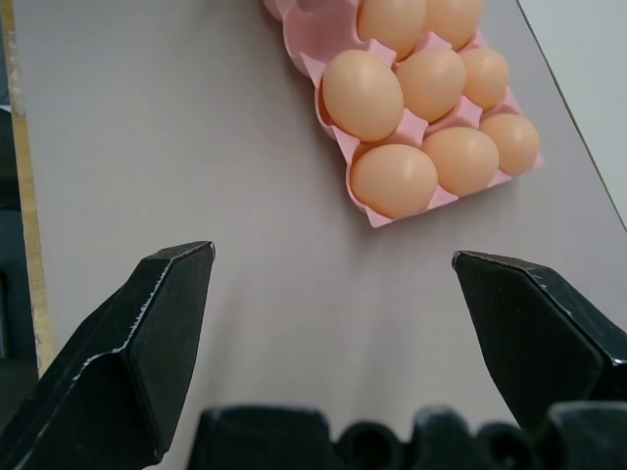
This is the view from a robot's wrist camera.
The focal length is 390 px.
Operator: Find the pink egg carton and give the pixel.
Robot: (333, 126)
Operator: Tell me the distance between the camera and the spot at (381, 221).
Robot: approx. 7.7 inches
